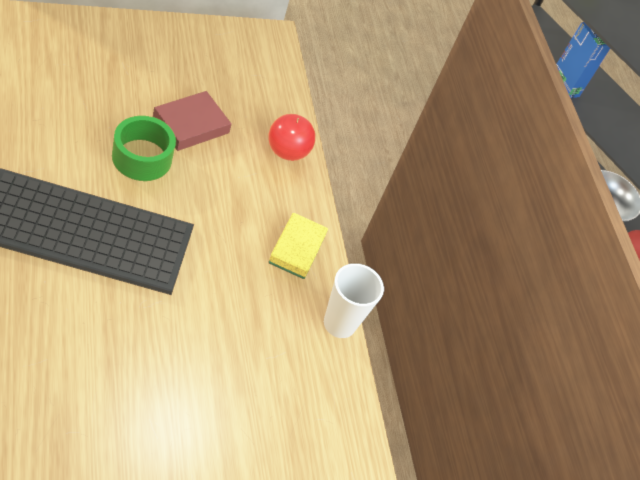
The distance from the camera to pixel [461, 476] is 194 cm.
Taking depth into account, the box at pixel [193, 119] and pixel [552, 242] are 63 cm apart.
When pixel [378, 317] and the cup at pixel [356, 290] are compared by camera distance, the farther is pixel [378, 317].
Between the sponge at pixel [298, 246] and pixel [420, 425], the object deeper in the scene is pixel [420, 425].
